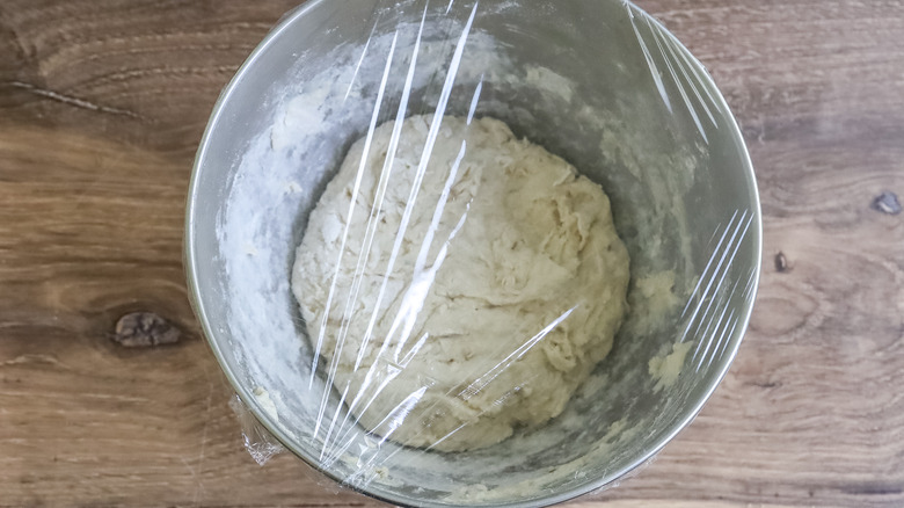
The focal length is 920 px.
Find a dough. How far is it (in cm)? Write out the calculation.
Position in the image: (459, 283)
Edges: (322, 422), (575, 172)
Span in pixels = sqrt((575 - 322)^2 + (422 - 172)^2) = 356 px
Actual span ≈ 15.5 cm
Depth = focal length * actual span / span in pixels = 920 * 15.5 / 356 = 40.1 cm
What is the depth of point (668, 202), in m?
0.389
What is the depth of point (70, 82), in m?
0.421
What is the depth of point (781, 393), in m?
0.417
